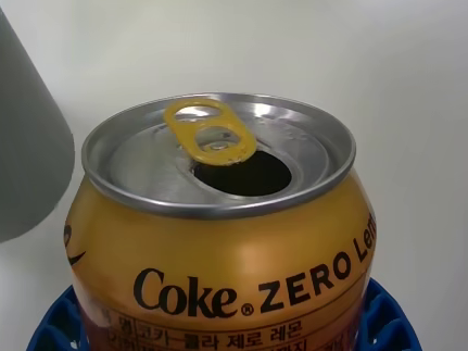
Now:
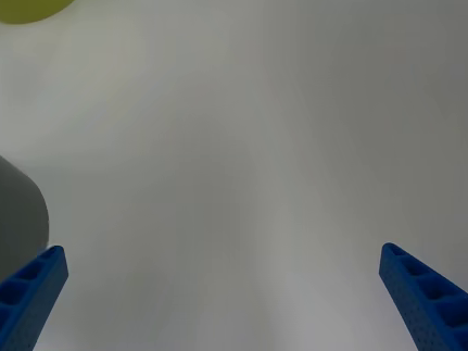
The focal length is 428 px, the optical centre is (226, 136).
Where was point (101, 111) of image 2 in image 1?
[158, 87]
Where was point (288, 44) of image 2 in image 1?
[350, 101]
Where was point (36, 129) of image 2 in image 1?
[91, 76]
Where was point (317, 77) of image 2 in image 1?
[363, 145]
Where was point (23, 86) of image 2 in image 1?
[93, 27]
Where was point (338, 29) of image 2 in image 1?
[399, 108]
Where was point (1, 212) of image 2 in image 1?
[47, 160]
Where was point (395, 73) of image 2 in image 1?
[431, 172]
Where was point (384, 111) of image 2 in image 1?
[408, 202]
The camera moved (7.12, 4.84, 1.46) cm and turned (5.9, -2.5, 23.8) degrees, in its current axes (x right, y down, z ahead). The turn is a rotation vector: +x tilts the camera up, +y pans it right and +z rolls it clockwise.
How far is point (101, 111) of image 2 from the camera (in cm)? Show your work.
Match in image 1: (158, 87)
Lens distortion: small
Without the rotation = (158, 87) rotated by (-5.9, 2.5, -23.8) degrees = (172, 158)
Shift in x = 172 - 101 = 71 px
Pixels from centre = 172 - 226 = -54 px
Depth = (focal length * move right - pixels from centre * move ahead) / shift = (428 * 7.12 - (-54) * 1.46) / 71 = (3047.36 - (-78.84)) / 71 = 3126.2 / 71 = 44.0 cm
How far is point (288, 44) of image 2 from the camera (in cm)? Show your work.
Match in image 1: (350, 101)
Lens distortion: small
Without the rotation = (350, 101) rotated by (-5.9, 2.5, -23.8) degrees = (353, 93)
Shift in x = 353 - 288 = 65 px
Pixels from centre = 353 - 226 = 127 px
Depth = (focal length * move right - pixels from centre * move ahead) / shift = (428 * 7.12 - 127 * 1.46) / 65 = (3047.36 - 185.42) / 65 = 2861.94 / 65 = 44.0 cm
